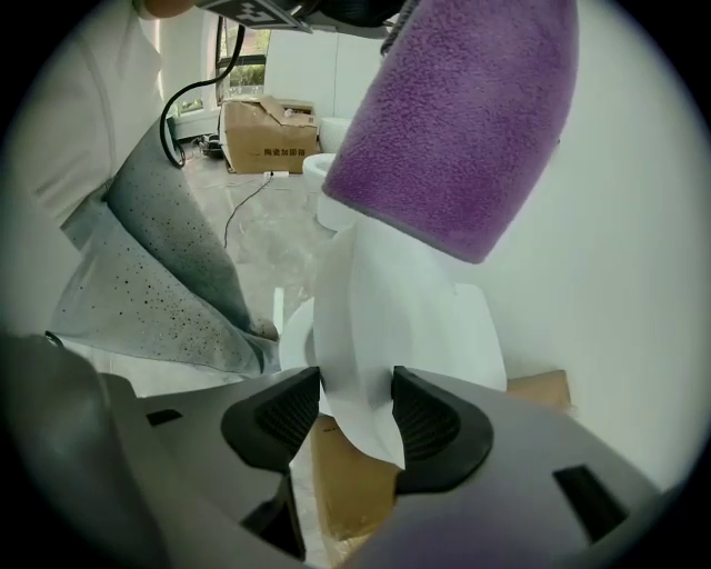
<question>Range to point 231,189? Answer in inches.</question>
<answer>43.6in</answer>
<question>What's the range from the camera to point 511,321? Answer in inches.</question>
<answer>21.7in</answer>
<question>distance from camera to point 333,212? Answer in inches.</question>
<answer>40.6in</answer>
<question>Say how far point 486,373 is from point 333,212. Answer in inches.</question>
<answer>43.8in</answer>
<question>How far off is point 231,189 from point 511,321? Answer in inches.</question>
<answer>80.0in</answer>
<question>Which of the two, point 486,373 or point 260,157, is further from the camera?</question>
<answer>point 260,157</answer>
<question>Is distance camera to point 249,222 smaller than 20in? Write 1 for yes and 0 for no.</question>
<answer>0</answer>
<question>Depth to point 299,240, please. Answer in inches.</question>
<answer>40.7in</answer>
